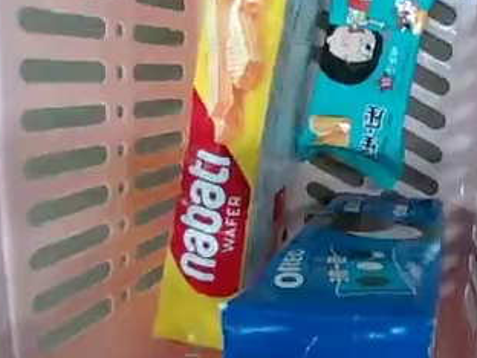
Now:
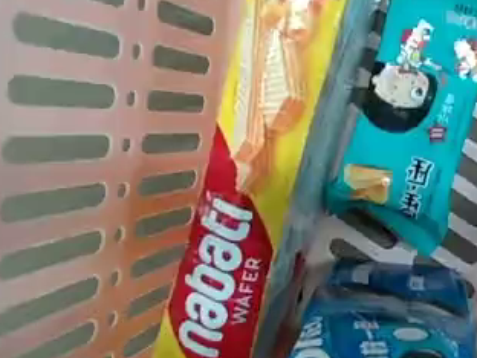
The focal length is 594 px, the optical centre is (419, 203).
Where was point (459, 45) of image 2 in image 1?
[399, 3]
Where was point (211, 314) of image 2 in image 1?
[205, 245]
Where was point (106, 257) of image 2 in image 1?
[113, 207]
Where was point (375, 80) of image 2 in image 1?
[329, 39]
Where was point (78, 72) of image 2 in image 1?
[73, 53]
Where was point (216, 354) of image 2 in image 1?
[212, 277]
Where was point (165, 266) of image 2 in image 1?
[166, 214]
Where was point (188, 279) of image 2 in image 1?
[183, 218]
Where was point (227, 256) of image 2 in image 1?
[212, 196]
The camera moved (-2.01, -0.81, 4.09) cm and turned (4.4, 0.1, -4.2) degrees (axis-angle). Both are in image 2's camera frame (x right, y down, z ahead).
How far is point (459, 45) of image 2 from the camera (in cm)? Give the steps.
Match in image 1: (399, 3)
Lens distortion: small
Corrected for the turn = (399, 3) rotated by (-4.4, -0.1, 4.2) degrees = (411, 52)
Disparity in x = 411 - 459 = -48 px
Pixels from centre = 411 - 419 = -8 px
Depth = (focal length · move right - pixels from centre · move ahead) / disparity = (594 · (-2.01) - (-8) · 4.09) / (-48) = (-1193.94 - (-32.72)) / (-48) = -1161.22 / (-48) = 24.2 cm
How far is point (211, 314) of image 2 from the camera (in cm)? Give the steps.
Match in image 1: (205, 245)
Lens distortion: small
Corrected for the turn = (205, 245) rotated by (-4.4, -0.1, 4.2) degrees = (198, 275)
Disparity in y = 275 - 314 = -39 px
Pixels from centre = 275 - 203 = 72 px
Depth = (focal length · move down - pixels from centre · move ahead) / disparity = (594 · (-0.81) - 72 · 4.09) / (-39) = (-481.14 - 294.48) / (-39) = -775.62 / (-39) = 19.9 cm
